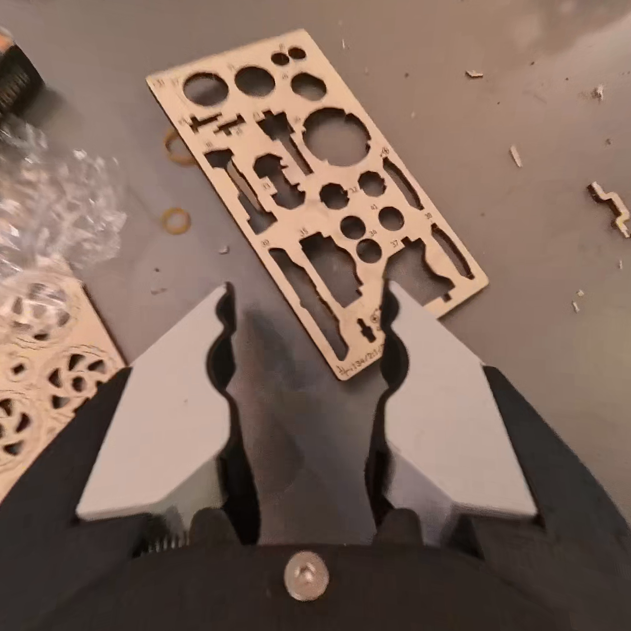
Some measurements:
**Question:** Nearer to camera: the surface at 458,407, or the surface at 447,323?
**Answer:** surface at 458,407

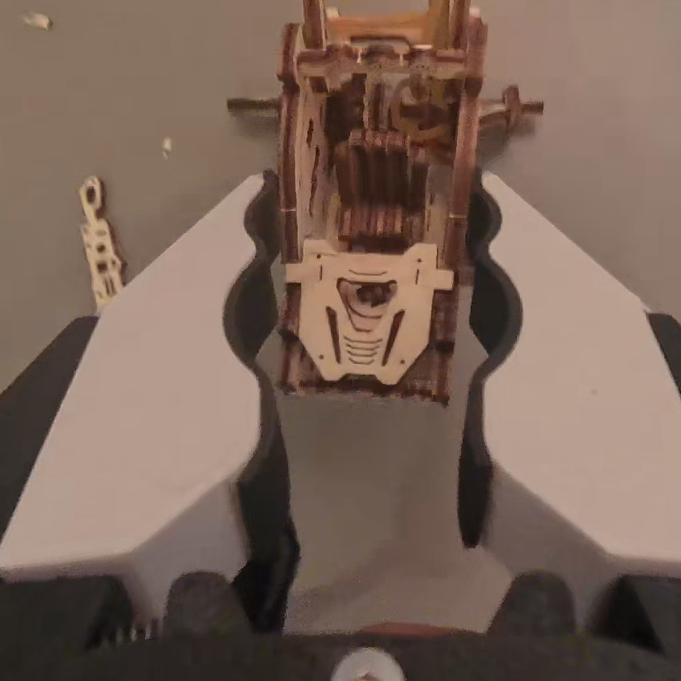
**Question:** Nearer to camera: the surface at 81,189, or the surface at 381,40?
**Answer:** surface at 381,40

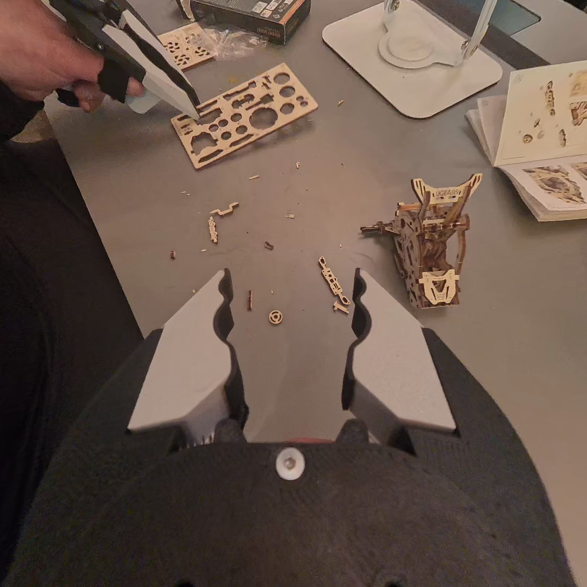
**Question:** Nearer to camera: the surface at 516,209, or the surface at 549,337?
**Answer:** surface at 549,337

